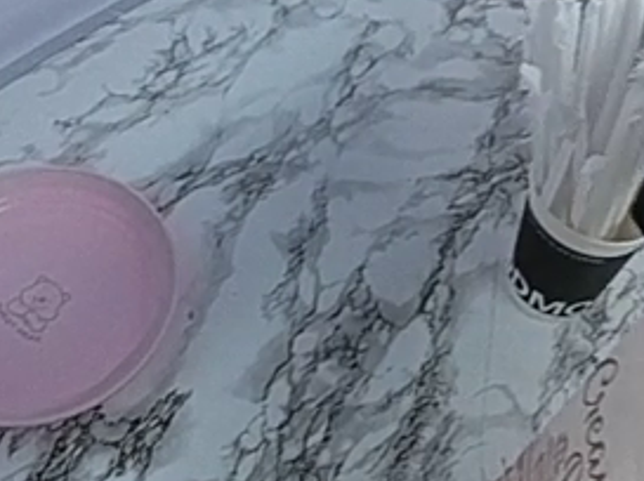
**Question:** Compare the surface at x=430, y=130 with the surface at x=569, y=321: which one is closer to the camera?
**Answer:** surface at x=569, y=321

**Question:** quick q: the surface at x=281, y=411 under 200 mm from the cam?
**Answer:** No

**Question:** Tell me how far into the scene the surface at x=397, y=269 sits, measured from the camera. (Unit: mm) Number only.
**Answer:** 554

